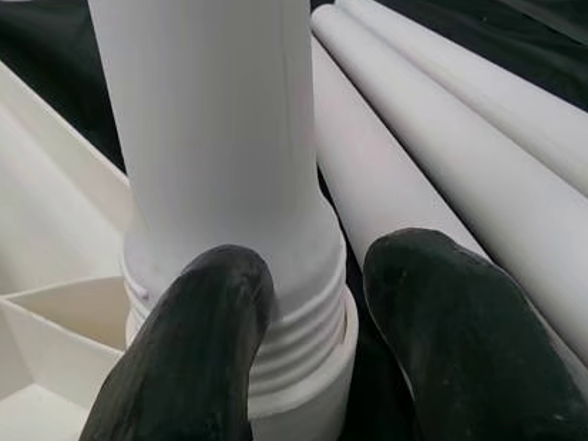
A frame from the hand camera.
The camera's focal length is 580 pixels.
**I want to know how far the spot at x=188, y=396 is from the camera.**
6.2 centimeters

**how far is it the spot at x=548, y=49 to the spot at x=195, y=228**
36.7 centimeters

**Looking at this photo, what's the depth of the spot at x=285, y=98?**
9.0 centimeters

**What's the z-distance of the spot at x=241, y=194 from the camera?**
9.6 centimeters

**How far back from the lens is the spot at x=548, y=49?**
39.1 centimeters

